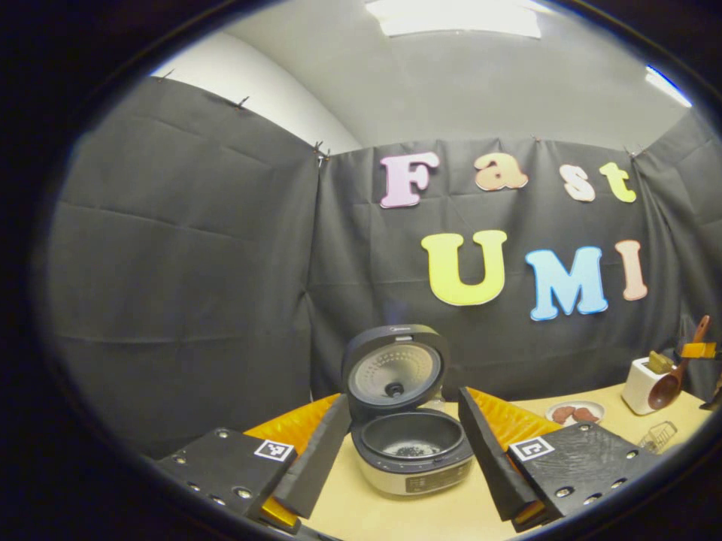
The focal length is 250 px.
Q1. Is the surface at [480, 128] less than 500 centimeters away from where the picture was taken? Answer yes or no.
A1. yes

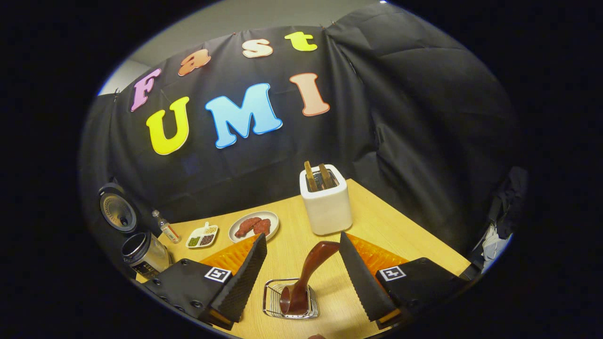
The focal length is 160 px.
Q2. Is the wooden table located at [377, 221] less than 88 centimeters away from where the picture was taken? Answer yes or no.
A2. yes

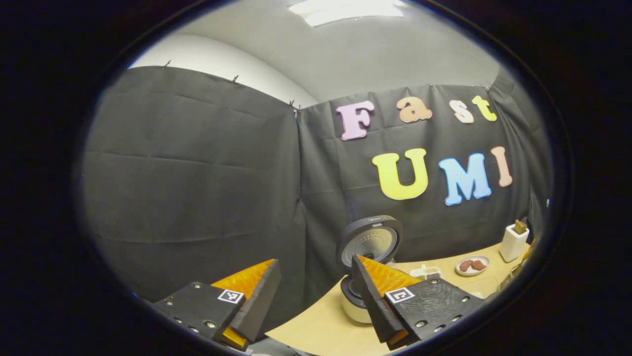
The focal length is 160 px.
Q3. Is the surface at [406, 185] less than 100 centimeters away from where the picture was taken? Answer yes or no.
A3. yes

